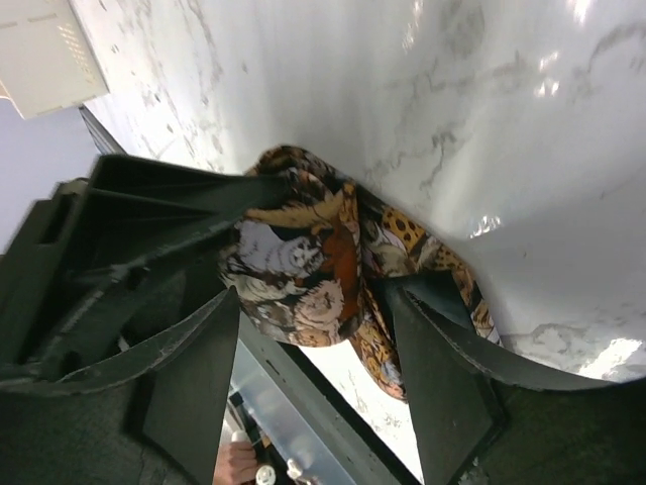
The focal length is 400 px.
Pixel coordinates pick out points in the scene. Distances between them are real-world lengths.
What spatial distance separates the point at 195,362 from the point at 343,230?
0.078 meters

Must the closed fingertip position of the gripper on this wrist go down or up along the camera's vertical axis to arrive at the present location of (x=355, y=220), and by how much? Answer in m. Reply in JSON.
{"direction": "up", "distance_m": 0.030}

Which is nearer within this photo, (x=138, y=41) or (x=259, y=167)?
(x=259, y=167)

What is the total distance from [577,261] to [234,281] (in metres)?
0.120

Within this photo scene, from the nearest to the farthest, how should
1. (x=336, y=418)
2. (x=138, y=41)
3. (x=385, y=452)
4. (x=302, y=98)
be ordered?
(x=302, y=98)
(x=138, y=41)
(x=385, y=452)
(x=336, y=418)

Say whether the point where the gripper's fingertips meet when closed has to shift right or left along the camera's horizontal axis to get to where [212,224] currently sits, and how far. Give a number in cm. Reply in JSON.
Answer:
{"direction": "left", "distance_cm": 4.1}

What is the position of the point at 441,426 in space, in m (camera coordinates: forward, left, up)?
(0.094, -0.029, -0.044)

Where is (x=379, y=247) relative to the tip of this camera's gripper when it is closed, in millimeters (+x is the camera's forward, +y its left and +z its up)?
(9, -25, 19)

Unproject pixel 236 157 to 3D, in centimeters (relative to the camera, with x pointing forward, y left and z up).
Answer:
(24.4, 5.2, 5.3)

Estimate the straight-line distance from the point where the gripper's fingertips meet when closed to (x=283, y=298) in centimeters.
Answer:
1.5

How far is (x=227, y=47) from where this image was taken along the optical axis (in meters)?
0.188

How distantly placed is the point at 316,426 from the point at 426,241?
1.136 ft

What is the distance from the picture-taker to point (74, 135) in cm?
72.3

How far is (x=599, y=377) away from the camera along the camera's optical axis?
4.49 inches

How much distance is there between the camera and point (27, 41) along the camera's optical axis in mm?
378

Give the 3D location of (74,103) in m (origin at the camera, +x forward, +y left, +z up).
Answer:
(0.427, 0.270, 0.153)

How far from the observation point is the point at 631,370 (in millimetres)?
105

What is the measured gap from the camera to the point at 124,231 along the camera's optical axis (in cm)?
15.5

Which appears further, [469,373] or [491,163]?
[491,163]

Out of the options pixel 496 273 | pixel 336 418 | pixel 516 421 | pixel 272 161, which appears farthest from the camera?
pixel 336 418

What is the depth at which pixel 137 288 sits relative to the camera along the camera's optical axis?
0.135 metres

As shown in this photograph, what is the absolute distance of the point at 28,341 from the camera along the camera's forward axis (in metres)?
0.106

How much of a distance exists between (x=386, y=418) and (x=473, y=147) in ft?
0.703

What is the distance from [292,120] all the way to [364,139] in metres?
0.046

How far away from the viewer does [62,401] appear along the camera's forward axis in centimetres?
4.8

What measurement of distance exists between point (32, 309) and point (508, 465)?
4.85 inches

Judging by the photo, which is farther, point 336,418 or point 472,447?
point 336,418
